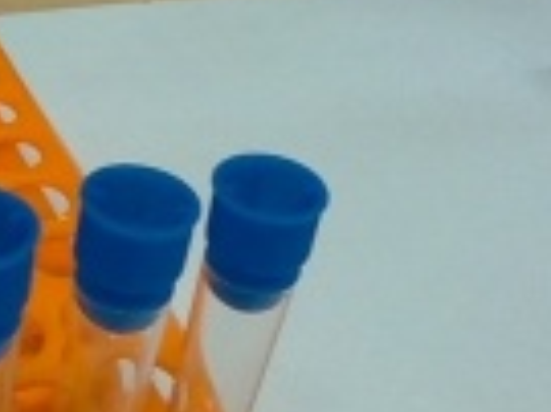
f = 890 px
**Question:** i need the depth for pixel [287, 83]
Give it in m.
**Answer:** 0.413

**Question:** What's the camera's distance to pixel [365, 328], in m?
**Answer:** 0.287

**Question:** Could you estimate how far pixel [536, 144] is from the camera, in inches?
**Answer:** 16.3

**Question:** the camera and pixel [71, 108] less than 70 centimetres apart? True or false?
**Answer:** True

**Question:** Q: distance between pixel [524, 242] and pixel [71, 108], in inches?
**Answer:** 7.2

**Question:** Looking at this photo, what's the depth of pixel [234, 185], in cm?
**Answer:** 12.7

